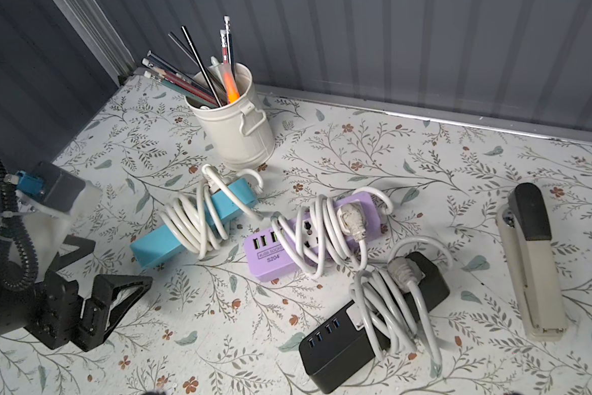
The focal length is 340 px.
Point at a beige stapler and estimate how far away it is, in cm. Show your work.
Pixel: (532, 263)
Edges: (509, 268), (554, 257)
Apparent span = sqrt((554 - 509)^2 + (268 - 257)^2) = 46 px
Actual span ≈ 4.9 cm
Depth = focal length * actual span / apparent span = 340 * 4.9 / 46 = 36.2 cm
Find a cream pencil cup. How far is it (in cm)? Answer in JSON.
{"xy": [232, 127], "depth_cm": 45.5}
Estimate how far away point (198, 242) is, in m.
0.42
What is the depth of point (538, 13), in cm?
39.3
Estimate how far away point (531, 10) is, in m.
0.39
